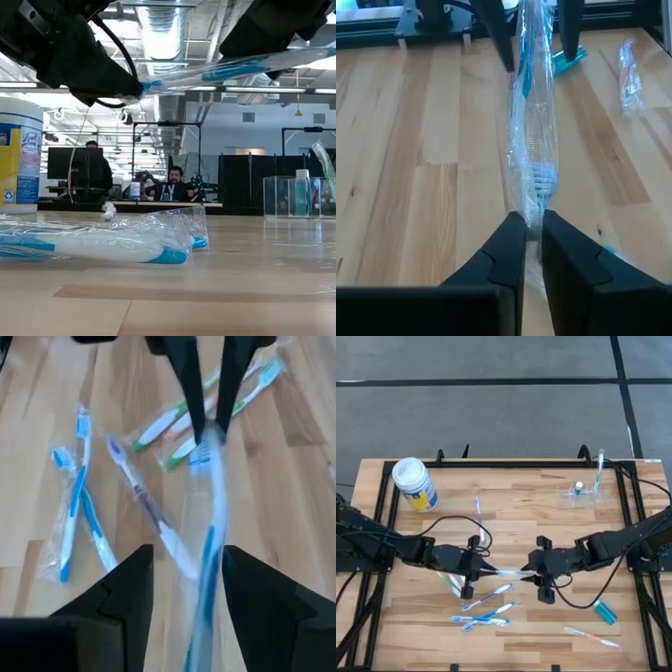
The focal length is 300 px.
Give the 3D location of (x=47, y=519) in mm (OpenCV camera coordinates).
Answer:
(-123, 16, 304)

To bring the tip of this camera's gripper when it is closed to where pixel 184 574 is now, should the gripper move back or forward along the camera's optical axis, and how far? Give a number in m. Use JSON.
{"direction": "forward", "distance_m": 0.153}

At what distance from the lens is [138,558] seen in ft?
0.30

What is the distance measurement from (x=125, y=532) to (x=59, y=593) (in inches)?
3.16

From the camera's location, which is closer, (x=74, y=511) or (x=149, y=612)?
(x=149, y=612)

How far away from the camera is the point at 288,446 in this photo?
0.32 m

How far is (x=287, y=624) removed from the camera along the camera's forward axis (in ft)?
0.20

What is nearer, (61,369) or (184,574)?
(184,574)

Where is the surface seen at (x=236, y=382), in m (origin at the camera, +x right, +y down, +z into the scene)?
(0.035, -0.062, 0.155)

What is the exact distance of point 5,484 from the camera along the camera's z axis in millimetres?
331

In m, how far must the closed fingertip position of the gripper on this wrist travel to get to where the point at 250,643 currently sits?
0.04

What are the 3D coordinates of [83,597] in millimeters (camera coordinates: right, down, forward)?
(-19, 21, 67)

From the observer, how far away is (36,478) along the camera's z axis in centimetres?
33.1

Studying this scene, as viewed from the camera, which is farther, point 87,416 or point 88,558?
point 87,416

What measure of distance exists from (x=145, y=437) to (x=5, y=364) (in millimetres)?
274

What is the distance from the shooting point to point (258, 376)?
0.37 m

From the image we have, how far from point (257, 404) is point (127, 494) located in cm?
18.3

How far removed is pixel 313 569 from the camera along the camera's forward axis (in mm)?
256

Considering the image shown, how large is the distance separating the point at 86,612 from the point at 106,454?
0.29m

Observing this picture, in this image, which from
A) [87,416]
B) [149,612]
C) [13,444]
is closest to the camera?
[149,612]

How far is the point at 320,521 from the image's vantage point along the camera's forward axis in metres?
0.28

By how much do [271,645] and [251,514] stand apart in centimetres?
22.4

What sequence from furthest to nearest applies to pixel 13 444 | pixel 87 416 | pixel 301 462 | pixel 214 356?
pixel 214 356 → pixel 13 444 → pixel 87 416 → pixel 301 462

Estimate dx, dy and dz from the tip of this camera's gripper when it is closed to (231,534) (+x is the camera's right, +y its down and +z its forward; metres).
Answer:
(0.050, 0.009, 0.170)

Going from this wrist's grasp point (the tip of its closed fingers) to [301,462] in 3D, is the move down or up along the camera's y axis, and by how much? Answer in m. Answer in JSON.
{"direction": "up", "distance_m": 0.061}

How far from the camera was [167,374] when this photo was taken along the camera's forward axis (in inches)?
15.39

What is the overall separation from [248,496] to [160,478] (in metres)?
0.09
